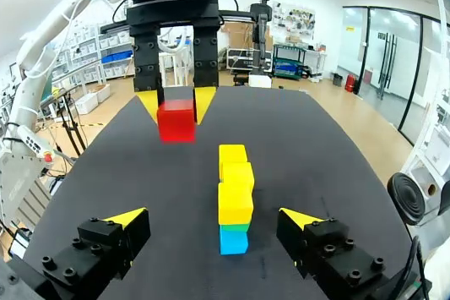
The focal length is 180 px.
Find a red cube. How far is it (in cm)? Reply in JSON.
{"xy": [176, 112], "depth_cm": 14.4}
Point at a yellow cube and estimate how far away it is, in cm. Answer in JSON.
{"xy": [235, 204], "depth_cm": 14.9}
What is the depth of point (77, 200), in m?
0.23
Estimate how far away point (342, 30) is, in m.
3.10
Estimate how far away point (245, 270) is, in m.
0.17
